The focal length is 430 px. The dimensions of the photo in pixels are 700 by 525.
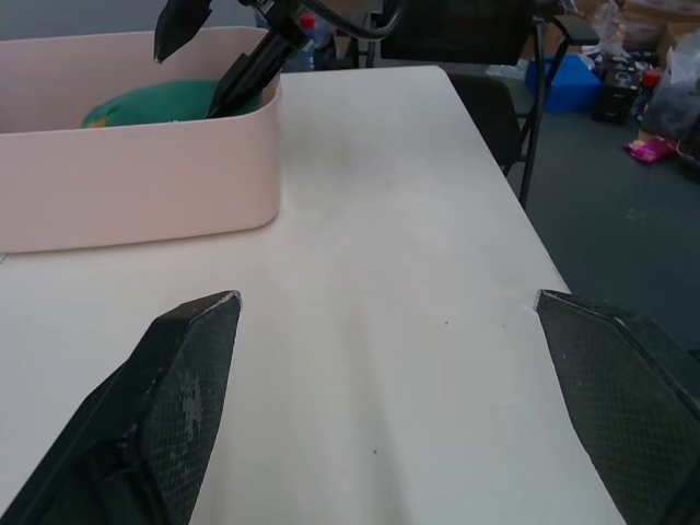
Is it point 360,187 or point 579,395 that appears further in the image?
point 360,187

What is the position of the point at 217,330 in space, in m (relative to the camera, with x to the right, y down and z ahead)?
(-0.026, 0.014, 0.084)

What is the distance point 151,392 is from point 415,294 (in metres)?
0.24

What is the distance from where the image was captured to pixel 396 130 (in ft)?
1.48

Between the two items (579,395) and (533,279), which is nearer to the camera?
(579,395)

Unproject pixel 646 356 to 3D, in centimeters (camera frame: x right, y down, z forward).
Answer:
(4.5, 1.4, 6.5)

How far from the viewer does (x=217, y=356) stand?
0.273 ft

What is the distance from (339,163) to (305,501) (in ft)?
0.95

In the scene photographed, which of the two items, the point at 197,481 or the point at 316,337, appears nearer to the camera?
the point at 197,481

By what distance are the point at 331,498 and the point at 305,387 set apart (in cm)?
6.0

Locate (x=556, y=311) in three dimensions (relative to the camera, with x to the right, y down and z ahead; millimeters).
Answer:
(45, 11, 93)

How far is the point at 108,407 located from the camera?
0.190ft

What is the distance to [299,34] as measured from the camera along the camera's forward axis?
0.29 meters

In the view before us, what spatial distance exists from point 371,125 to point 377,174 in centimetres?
9.5

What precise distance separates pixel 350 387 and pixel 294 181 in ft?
0.68

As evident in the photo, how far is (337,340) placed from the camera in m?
0.27

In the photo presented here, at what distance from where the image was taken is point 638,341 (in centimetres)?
6.7

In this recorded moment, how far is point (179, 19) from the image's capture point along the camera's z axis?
28.8 cm

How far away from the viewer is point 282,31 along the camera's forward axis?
282 mm

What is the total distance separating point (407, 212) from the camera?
352 millimetres

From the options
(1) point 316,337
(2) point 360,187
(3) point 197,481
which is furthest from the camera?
(2) point 360,187

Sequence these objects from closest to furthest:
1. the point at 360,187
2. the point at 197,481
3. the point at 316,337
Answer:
1. the point at 197,481
2. the point at 316,337
3. the point at 360,187

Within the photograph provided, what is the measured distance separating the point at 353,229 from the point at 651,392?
283 millimetres
